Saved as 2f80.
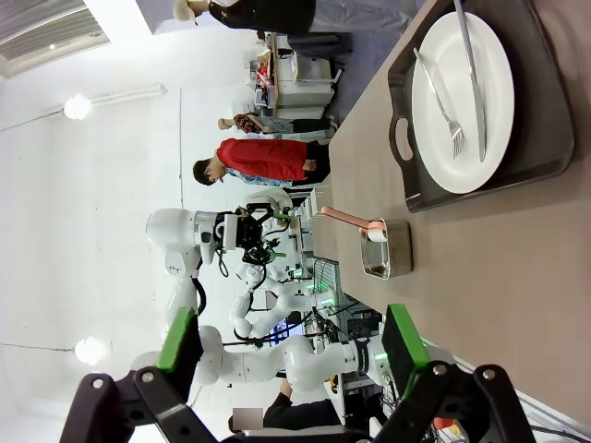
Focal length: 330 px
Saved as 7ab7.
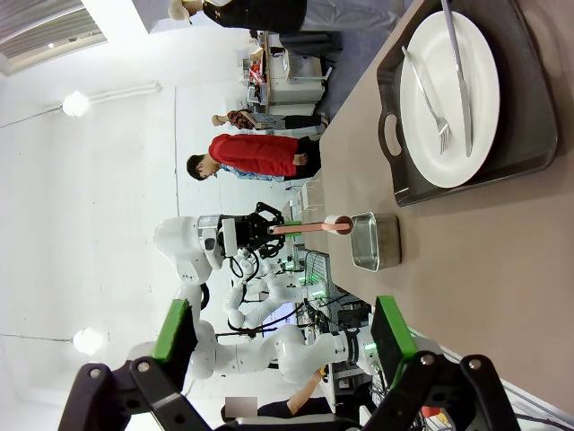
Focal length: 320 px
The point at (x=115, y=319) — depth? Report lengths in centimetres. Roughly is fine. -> 463
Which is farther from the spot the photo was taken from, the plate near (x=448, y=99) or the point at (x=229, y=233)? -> point at (x=229, y=233)
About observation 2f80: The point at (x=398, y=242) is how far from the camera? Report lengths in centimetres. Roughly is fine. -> 64
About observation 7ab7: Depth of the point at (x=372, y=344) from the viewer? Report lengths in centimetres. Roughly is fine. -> 106
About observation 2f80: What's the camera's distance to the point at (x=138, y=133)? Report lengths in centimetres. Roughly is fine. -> 504
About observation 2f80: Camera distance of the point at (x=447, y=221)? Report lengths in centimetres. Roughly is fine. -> 51
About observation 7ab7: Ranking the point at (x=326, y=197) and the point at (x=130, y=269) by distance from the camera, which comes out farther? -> point at (x=130, y=269)
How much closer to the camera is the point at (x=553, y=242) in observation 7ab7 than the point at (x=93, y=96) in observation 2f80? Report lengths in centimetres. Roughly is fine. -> 450
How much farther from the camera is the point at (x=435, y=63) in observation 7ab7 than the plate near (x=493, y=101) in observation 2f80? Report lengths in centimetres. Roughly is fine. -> 8
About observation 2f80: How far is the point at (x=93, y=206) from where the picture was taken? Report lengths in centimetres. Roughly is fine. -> 475
